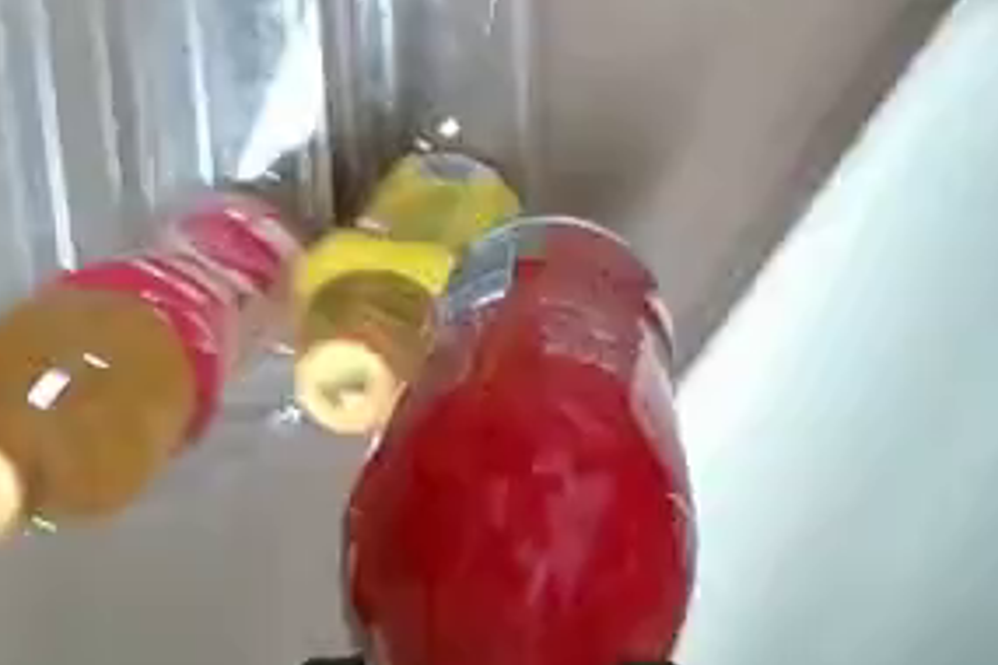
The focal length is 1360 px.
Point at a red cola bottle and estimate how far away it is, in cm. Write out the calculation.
Position in the image: (509, 519)
Opposite edges: (357, 630), (672, 644)
Span in the image = √((672 - 357)² + (644 - 630)²) = 315 px
Physical span ≈ 3.9 cm
Distance = focal length × physical span / span in the image = 1360 × 3.9 / 315 = 16.8 cm
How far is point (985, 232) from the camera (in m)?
0.590
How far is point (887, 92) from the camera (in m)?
0.579
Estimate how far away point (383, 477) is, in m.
0.182
